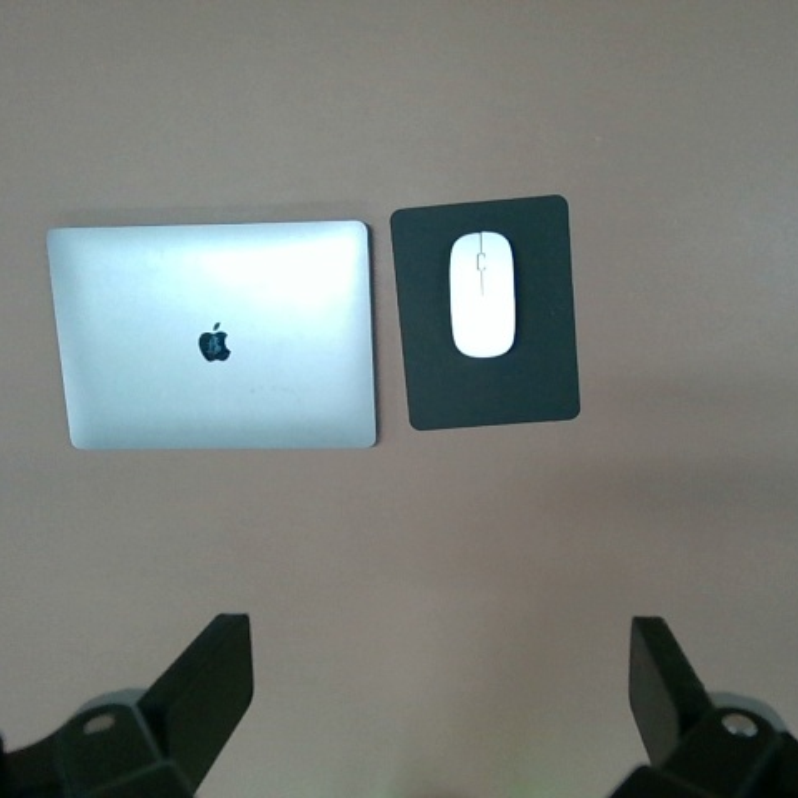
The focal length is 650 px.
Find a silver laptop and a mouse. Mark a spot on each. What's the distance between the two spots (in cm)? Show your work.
Silver laptop: at (211, 336), depth ≈ 60.8 cm
Mouse: at (481, 256), depth ≈ 58.1 cm
Offset in the image plane ≈ 26.4 cm
Depth offset = 60.8 - 58.1 = 2.7 cm
Total distance = √(offset in the image plane² + depth offset²) = √(26.4² + 2.7²) = 26.5 cm
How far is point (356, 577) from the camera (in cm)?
64.9
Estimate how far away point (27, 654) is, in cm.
67.1
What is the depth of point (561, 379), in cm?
61.2
